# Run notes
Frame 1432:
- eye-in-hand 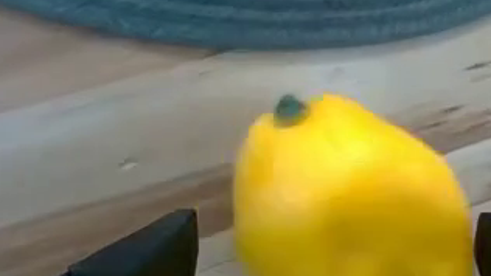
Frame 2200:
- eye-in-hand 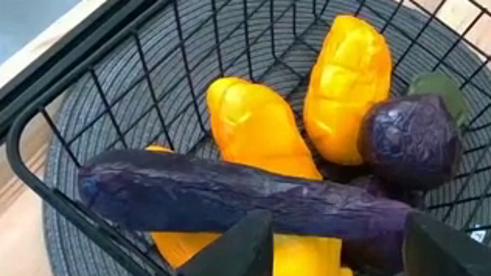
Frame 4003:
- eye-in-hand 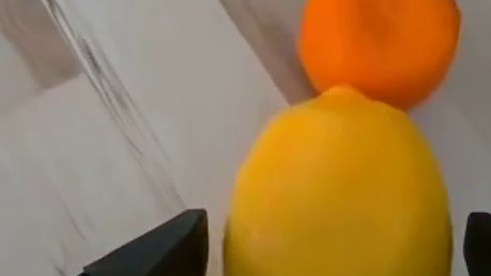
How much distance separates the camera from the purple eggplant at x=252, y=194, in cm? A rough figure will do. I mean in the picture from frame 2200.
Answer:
25 centimeters
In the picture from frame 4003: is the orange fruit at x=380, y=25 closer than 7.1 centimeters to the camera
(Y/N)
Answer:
N
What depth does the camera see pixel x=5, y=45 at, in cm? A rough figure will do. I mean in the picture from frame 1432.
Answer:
12 centimeters
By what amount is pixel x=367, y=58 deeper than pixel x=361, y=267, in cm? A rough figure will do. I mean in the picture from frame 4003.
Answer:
3 centimeters
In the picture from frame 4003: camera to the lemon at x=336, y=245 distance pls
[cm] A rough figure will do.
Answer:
9 centimeters
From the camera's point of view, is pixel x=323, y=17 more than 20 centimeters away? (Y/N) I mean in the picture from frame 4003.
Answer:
N
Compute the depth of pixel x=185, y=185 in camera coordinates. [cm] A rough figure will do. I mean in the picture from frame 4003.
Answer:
14 centimeters
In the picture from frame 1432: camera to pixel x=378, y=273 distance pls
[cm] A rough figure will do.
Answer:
10 centimeters
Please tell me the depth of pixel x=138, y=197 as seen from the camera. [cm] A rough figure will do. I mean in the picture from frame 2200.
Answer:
25 centimeters
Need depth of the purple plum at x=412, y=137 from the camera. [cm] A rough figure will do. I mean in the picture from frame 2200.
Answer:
28 centimeters
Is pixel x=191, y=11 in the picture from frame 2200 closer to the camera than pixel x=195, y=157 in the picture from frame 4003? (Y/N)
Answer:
N
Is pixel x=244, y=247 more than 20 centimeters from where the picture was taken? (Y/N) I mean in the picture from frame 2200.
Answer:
N
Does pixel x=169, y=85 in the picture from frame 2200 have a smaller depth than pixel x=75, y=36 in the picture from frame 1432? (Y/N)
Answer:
N
